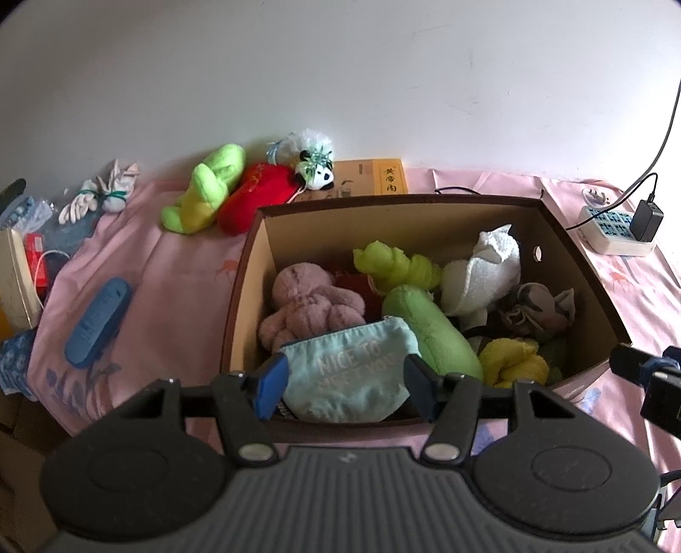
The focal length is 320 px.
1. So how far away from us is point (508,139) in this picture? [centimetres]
About 50.0 cm.
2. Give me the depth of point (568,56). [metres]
About 0.349 m.
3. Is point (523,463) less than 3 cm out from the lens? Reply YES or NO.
NO.
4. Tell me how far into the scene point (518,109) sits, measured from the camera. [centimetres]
About 45.2 cm.
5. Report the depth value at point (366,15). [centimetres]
About 35.2 cm.
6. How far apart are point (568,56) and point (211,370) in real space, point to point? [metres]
About 0.740 m.
